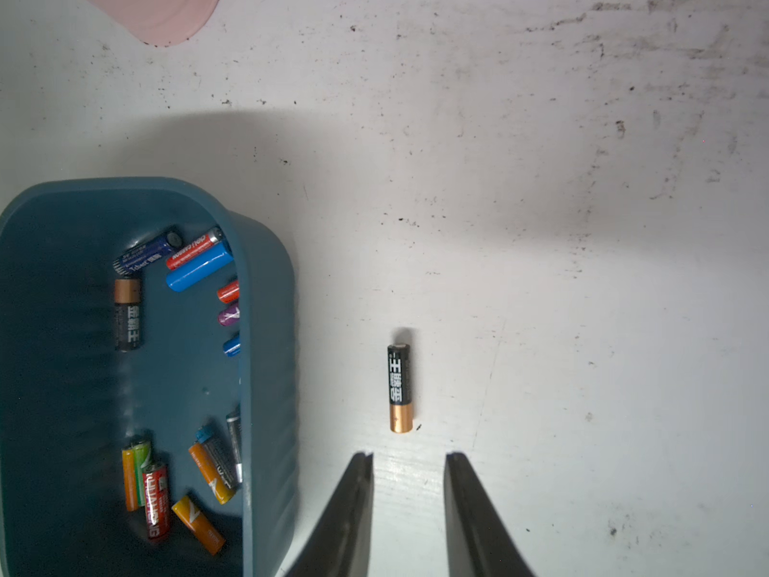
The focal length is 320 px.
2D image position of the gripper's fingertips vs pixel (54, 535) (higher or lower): Higher
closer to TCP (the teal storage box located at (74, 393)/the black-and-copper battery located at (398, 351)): The black-and-copper battery
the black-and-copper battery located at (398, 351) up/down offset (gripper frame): 28 mm down
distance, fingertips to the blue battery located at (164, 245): 211 mm
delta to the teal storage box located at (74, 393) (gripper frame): 216 mm left, then 66 mm down, then 97 mm forward
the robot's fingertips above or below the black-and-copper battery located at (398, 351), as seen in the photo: Below
